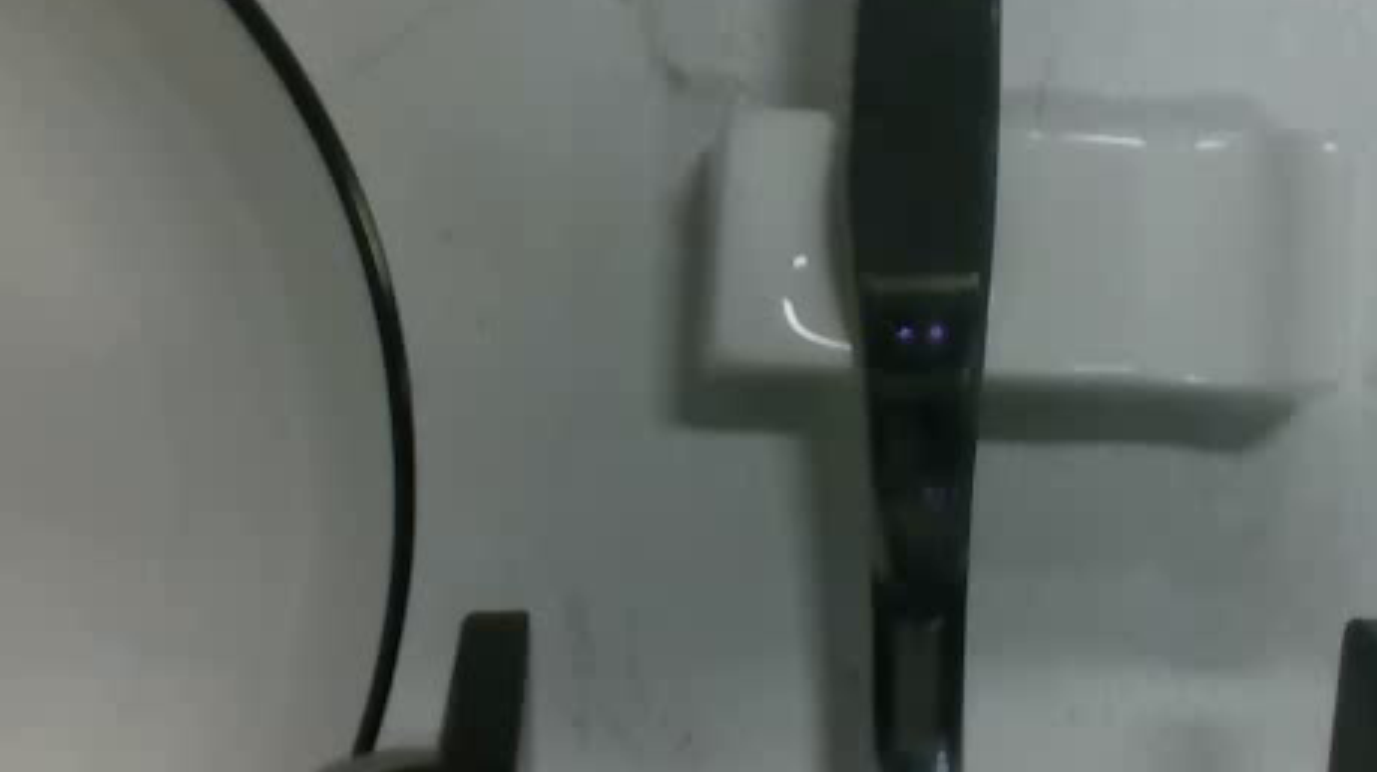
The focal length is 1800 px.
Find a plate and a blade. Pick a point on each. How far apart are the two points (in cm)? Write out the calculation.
Plate: pixel (37, 435), depth ≈ 22.1 cm
Blade: pixel (923, 166), depth ≈ 20.3 cm
Difference across the image ≈ 11.0 cm
Depth difference = 22.1 - 20.3 = 1.8 cm
Total distance = √(difference across the image² + depth difference²) = √(11.0² + 1.8²) = 11.1 cm
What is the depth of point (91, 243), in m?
0.22
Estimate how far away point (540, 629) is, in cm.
21.9
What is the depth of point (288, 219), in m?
0.22
